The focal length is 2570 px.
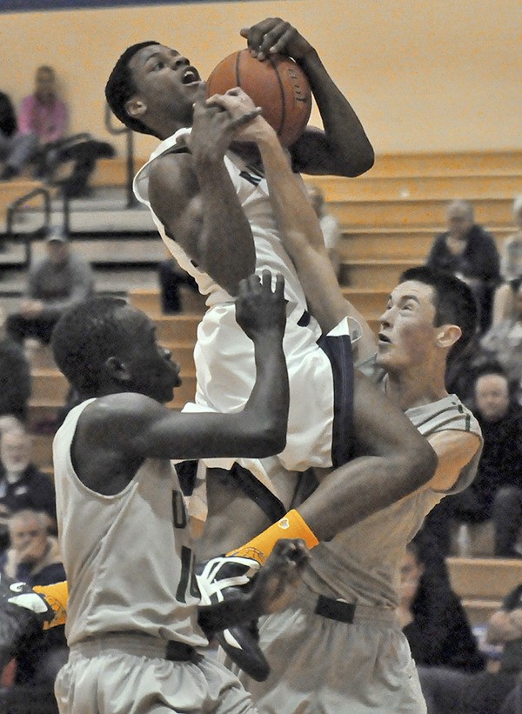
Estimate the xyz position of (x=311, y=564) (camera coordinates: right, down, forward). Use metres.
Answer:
(0.13, 0.53, 6.61)

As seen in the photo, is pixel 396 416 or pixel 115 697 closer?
pixel 115 697

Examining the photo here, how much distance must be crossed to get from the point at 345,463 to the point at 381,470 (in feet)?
0.54

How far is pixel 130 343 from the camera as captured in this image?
211 inches

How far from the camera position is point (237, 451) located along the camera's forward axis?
5.13 m

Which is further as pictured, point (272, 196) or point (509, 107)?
point (509, 107)

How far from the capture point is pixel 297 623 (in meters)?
6.62

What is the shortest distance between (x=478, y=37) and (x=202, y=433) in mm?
13872

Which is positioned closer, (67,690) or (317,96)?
(67,690)

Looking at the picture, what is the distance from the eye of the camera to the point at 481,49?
18.7m

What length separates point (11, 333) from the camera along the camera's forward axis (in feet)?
51.9

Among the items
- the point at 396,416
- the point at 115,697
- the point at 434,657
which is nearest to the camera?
the point at 115,697

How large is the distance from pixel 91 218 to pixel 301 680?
12354 millimetres

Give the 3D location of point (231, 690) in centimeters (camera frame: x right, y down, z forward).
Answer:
(-6, 69, 536)

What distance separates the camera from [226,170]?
5868 millimetres

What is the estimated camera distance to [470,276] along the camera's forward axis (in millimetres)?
13972

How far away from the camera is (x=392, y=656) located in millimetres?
6661

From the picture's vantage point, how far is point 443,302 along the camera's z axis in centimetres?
664

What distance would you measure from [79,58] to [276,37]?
46.3 feet

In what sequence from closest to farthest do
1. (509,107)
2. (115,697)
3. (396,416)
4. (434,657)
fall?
1. (115,697)
2. (396,416)
3. (434,657)
4. (509,107)

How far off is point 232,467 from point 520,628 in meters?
3.76

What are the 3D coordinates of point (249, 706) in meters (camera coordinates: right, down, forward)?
(-0.02, 0.73, 5.35)

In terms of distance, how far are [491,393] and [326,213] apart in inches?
202
